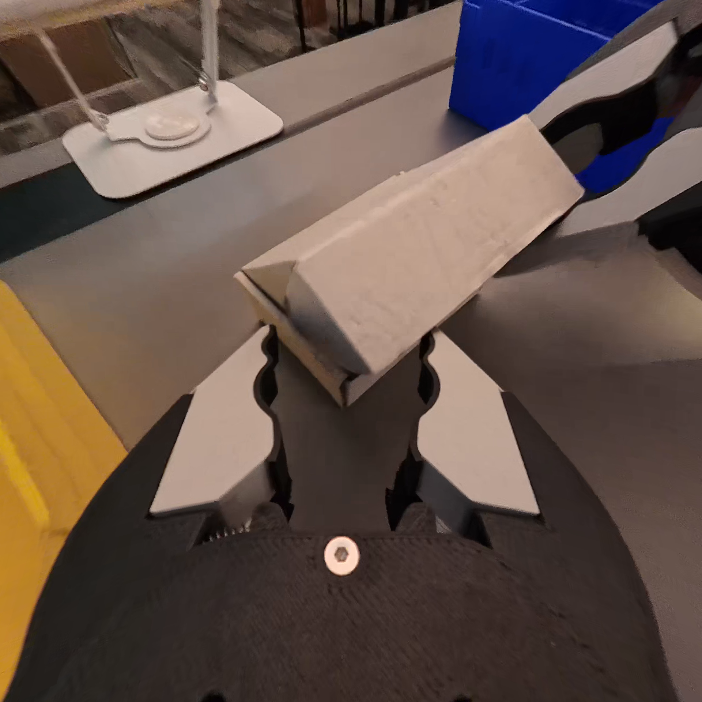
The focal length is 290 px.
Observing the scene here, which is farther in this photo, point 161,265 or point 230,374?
point 161,265

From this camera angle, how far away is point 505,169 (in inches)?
5.46

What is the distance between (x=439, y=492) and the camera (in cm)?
6.7

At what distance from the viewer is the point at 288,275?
12.8 cm

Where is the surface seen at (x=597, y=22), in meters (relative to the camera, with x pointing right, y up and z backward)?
(0.308, 0.410, -0.368)

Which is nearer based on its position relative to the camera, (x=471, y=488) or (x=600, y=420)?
(x=471, y=488)

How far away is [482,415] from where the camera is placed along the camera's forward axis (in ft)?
0.270

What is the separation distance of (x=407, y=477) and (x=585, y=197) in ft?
1.109

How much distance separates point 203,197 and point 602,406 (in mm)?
398

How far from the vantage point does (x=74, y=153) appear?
0.336m

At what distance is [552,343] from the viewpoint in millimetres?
228

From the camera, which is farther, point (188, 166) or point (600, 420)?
point (188, 166)

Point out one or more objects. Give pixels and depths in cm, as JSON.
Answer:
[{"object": "grey table", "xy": [152, 265], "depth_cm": 26.5}, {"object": "blue bin", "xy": [532, 57], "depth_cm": 28.2}, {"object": "white mailer box", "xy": [418, 246], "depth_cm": 12.0}, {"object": "yellow bin", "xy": [38, 418], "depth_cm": 12.5}]

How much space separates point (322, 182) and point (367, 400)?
24.7 cm

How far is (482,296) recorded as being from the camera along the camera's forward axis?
24.9cm

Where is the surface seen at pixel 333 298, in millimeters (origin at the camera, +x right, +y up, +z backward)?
(-6, 19, -107)

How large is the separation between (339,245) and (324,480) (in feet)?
0.466

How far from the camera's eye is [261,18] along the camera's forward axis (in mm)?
2372
